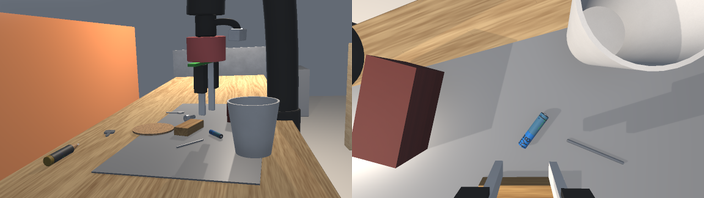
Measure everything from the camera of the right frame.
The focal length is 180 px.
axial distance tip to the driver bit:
4.4 centimetres
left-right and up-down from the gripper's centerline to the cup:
Right 10.7 centimetres; up 12.4 centimetres
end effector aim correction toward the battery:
Right 0.8 centimetres; up 2.5 centimetres
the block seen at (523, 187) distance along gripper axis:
3.2 centimetres
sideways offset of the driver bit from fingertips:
Right 7.8 centimetres
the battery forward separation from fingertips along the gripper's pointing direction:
3.8 centimetres
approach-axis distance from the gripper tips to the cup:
2.0 centimetres
